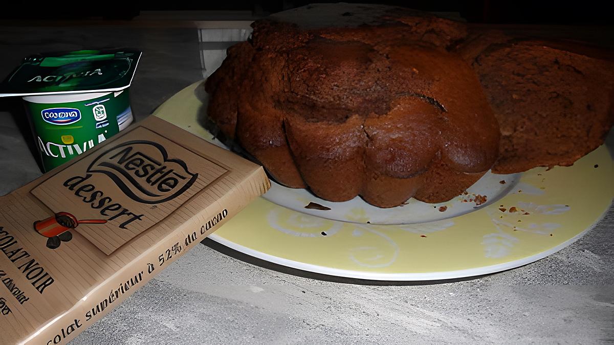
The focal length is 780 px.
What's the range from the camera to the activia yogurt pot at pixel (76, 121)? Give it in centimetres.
About 49 centimetres from the camera.
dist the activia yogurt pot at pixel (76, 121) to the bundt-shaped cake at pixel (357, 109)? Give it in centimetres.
Looks like 18 centimetres.
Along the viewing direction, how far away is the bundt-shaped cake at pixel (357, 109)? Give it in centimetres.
46 centimetres, roughly.
